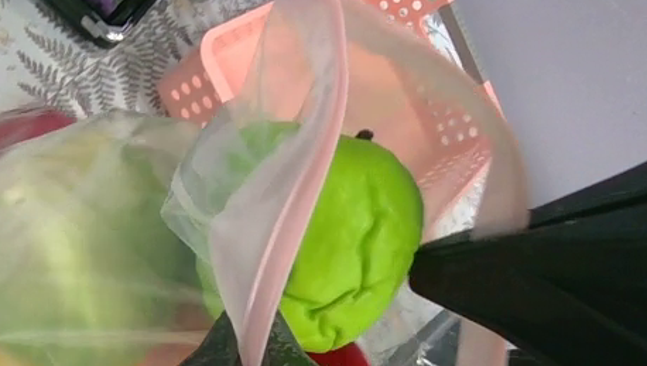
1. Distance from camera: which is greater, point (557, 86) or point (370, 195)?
point (557, 86)
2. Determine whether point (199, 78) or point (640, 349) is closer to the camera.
point (640, 349)
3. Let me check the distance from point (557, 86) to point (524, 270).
~0.618 m
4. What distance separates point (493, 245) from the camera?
~0.174 m
